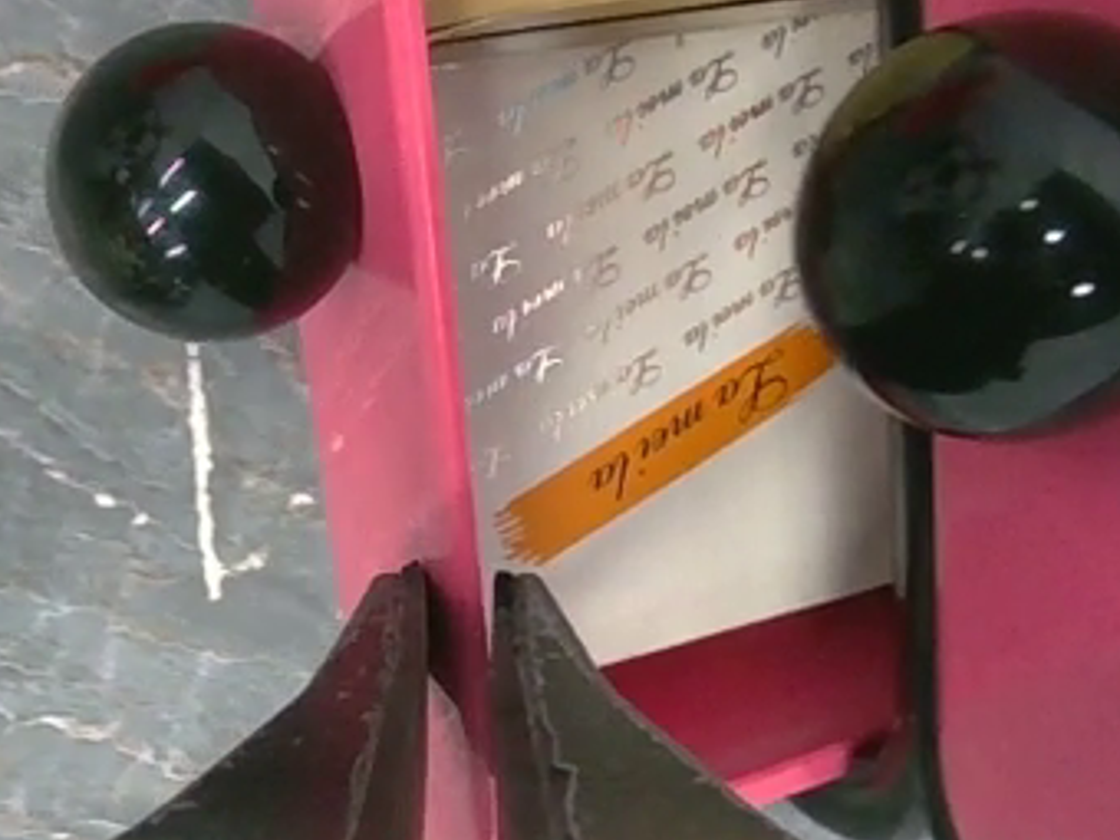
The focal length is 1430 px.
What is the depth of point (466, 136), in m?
0.14
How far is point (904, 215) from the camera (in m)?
0.10
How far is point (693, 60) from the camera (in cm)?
14.9
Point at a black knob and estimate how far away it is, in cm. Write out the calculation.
Location: (199, 153)
Edges: (179, 24), (224, 337)
Apparent size = √((224 − 179)² + (337 − 24)²) = 316 px
True size ≈ 3.0 cm
Depth = focal length × true size ÷ apparent size = 1430 × 3.0 ÷ 316 = 13.6 cm
